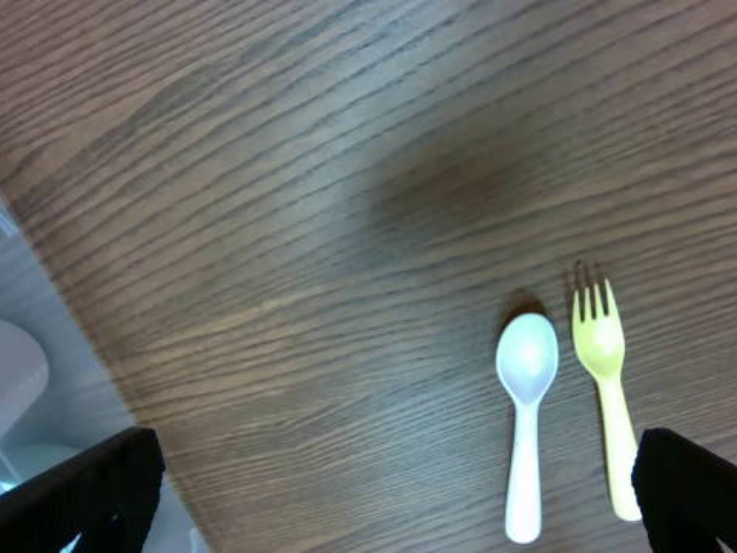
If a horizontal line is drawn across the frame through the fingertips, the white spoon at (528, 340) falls above it.
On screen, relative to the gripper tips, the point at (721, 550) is lower.
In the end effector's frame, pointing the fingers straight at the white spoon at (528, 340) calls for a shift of 0.07 meters right and 0.07 meters down.
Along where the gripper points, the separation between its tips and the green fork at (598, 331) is 0.15 meters.
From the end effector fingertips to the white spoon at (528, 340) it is 0.18 meters.
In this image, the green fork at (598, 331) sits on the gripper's right.
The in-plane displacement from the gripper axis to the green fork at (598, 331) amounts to 0.11 meters right and 0.06 meters down.
